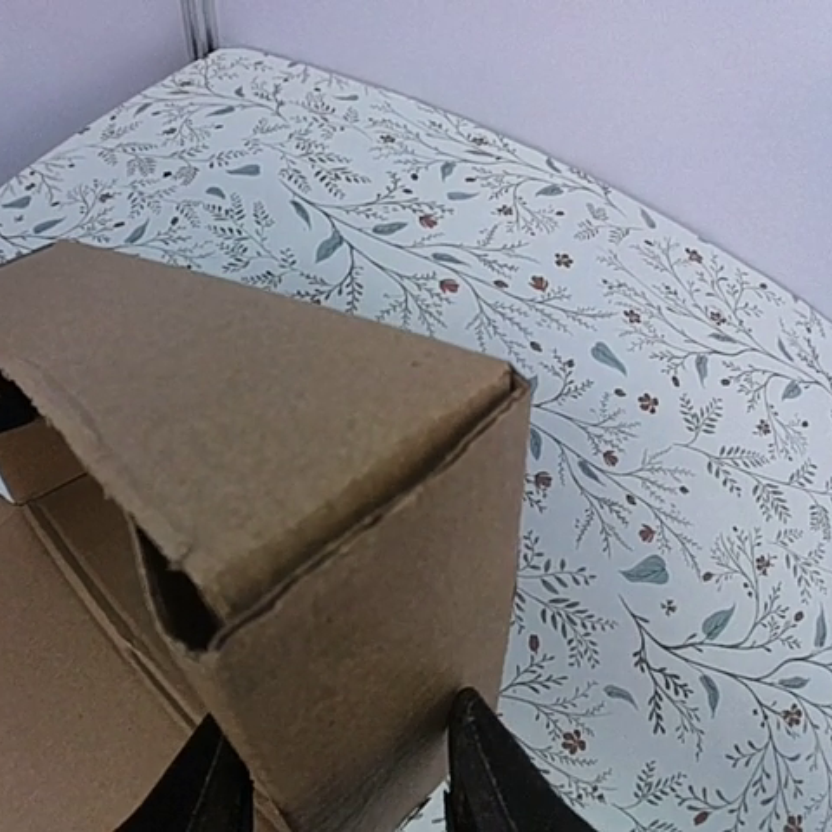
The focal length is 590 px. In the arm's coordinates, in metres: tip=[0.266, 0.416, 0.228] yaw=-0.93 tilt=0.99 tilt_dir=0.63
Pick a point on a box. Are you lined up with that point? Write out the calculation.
Box: at (257, 529)
Going straight down, the gripper lands at: (345, 717)
Error right in the image ≈ -0.009 m
Error up in the image ≈ 0.015 m
Image right, in the arm's axes = (cos(yaw), sin(yaw)) = (cos(-0.93), sin(-0.93)) = (0.598, -0.802)
Image up, in the arm's axes = (-sin(yaw), cos(yaw)) = (0.802, 0.598)
Move = error right × image right + error up × image up = -0.009 × (0.598, -0.802) + 0.015 × (0.802, 0.598) = (0.007, 0.016) m
New position = tip + move = (0.266, 0.416) + (0.007, 0.016) = (0.273, 0.432) m
Distance to move = √(0.007² + 0.016²) = 0.017 m
Lined up (within 0.02 m)? 0.017 < 0.02, so yes
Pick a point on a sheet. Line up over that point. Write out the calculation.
Sheet: at (695, 680)
Going straight down, the gripper lands at: (345, 717)
Error right in the image ≈ 0.212 m
Error up in the image ≈ 0.005 m
Image right, in the arm's axes = (cos(yaw), sin(yaw)) = (cos(-0.93), sin(-0.93)) = (0.598, -0.802)
Image up, in the arm's axes = (-sin(yaw), cos(yaw)) = (0.802, 0.598)
Move = error right × image right + error up × image up = 0.212 × (0.598, -0.802) + 0.005 × (0.802, 0.598) = (0.131, -0.167) m
New position = tip + move = (0.266, 0.416) + (0.131, -0.167) = (0.397, 0.249) m
Distance to move = √(0.131² + (-0.167)²) = 0.212 m
Lined up before moving (within 0.02 m)? 0.212 ≥ 0.02, so no
